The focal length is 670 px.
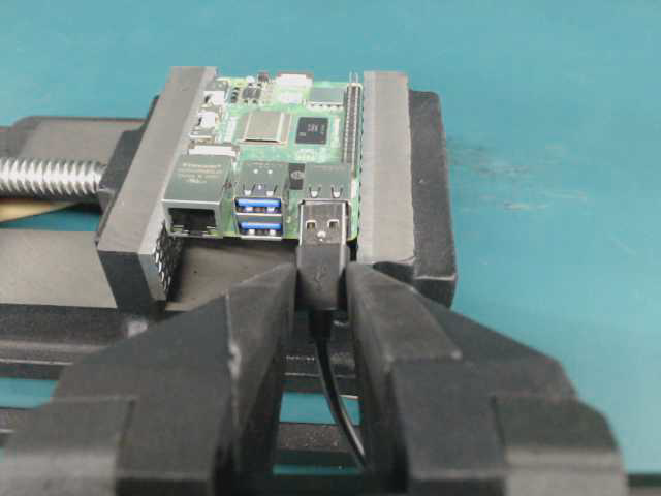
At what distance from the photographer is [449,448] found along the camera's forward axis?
0.228 feet

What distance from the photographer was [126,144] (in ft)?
0.772

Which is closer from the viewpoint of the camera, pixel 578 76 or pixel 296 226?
pixel 296 226

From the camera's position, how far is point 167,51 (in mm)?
380

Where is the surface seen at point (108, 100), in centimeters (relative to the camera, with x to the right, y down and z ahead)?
(-11.2, -8.0, 34.4)

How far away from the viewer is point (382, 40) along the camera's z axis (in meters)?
0.388

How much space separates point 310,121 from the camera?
23.4 cm

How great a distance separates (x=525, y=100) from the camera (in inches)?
13.54

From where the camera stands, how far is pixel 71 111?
1.106 feet

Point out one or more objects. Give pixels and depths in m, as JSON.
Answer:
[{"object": "USB", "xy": [322, 253], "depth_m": 0.165}]

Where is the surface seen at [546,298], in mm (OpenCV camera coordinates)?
(83, 16, 251)

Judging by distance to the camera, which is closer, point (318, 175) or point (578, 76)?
point (318, 175)

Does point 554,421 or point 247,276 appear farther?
point 247,276

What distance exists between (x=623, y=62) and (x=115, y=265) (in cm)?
30.6

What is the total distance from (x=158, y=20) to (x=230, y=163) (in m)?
0.251

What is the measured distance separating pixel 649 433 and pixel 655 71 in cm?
23.2

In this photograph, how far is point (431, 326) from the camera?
0.101 m

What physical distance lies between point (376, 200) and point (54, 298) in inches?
4.18
